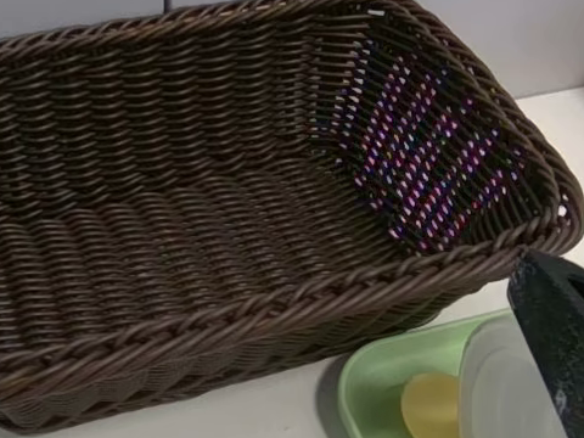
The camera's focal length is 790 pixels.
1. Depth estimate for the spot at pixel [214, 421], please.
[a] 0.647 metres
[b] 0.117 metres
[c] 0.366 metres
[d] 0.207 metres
[c] 0.366 metres
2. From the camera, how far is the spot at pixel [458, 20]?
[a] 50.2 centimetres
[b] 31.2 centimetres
[a] 50.2 centimetres
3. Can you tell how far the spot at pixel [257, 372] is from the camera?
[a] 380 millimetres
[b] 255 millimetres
[a] 380 millimetres
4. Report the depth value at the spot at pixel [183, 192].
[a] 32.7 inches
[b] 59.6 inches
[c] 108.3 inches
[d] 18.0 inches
[d] 18.0 inches
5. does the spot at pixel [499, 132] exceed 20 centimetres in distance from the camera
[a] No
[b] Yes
[b] Yes
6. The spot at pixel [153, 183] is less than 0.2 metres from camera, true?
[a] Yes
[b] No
[b] No
